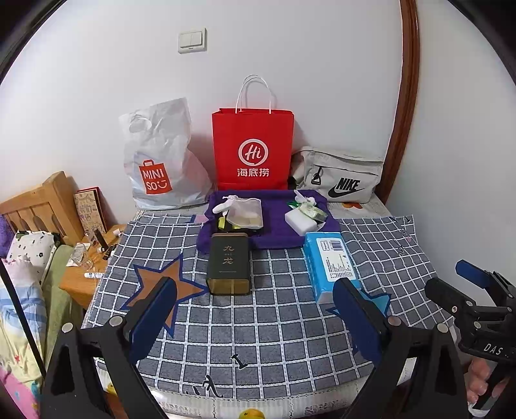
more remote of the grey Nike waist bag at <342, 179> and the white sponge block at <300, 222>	grey Nike waist bag
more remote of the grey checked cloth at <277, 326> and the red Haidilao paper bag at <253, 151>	red Haidilao paper bag
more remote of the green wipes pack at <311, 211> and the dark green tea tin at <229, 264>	green wipes pack
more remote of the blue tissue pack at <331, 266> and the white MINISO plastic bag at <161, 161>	white MINISO plastic bag
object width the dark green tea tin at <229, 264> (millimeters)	81
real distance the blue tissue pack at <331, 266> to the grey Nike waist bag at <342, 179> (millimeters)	349
